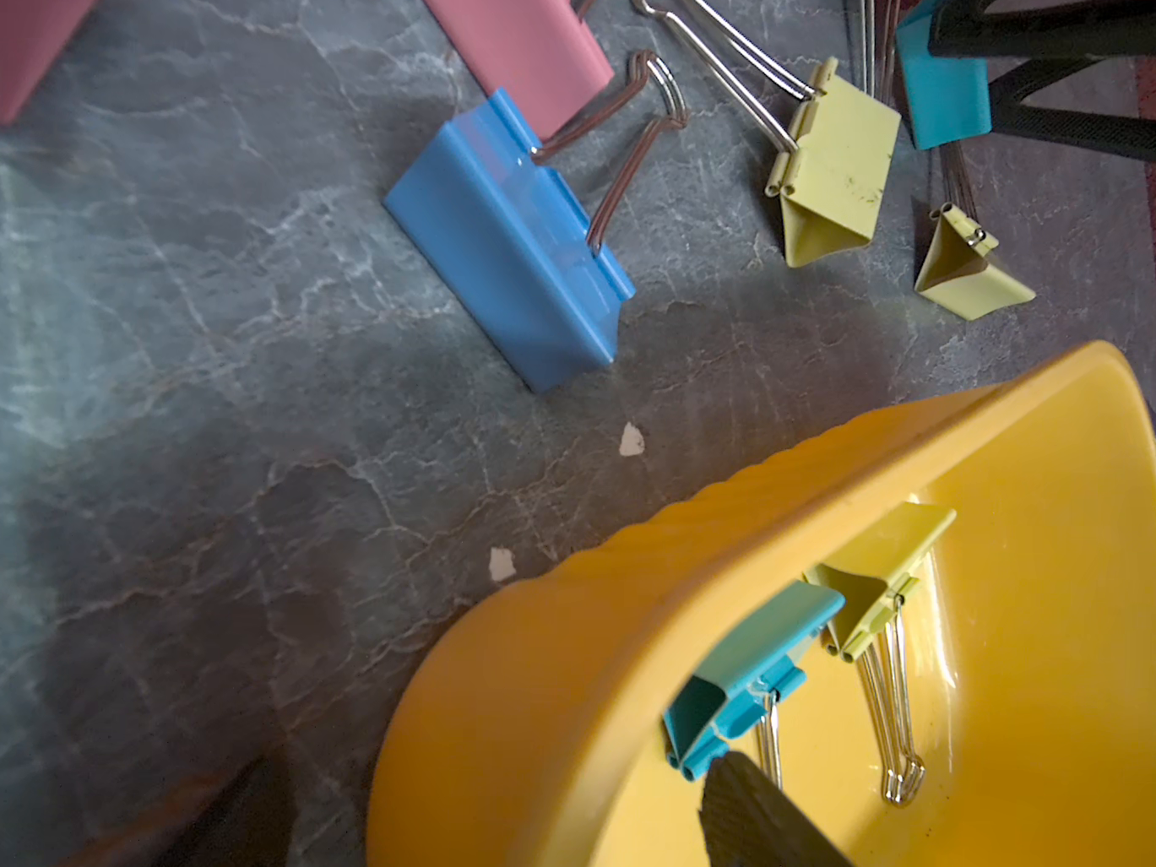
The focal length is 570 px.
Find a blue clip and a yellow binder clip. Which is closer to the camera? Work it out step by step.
Blue clip: at (748, 670), depth: about 12.8 cm
Yellow binder clip: at (962, 280), depth: about 23.2 cm
Compare the depths: 12.8 < 23.2
Closer to the camera: blue clip
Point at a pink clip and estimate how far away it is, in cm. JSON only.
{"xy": [500, 2], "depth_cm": 11.9}
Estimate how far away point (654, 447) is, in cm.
15.2
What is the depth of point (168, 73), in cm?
9.7
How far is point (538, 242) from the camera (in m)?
0.106
